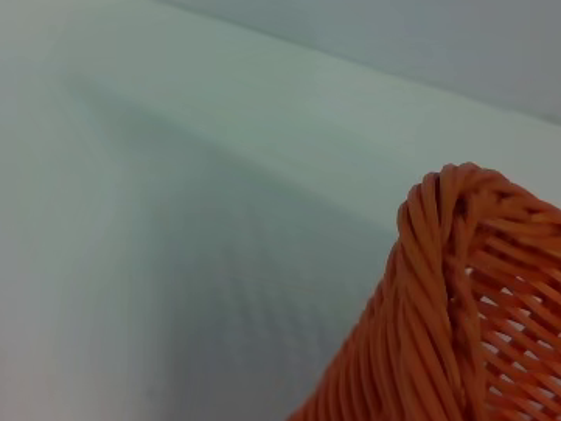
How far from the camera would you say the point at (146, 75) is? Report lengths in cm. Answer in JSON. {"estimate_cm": 38.5}
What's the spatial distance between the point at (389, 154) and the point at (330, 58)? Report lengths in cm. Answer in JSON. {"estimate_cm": 6.0}
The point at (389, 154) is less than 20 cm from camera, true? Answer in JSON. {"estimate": false}
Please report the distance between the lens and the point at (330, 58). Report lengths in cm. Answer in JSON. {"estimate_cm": 48.0}
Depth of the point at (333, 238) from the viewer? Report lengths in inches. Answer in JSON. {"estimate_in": 15.9}
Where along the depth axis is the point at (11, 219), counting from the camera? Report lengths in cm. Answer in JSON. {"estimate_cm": 30.4}
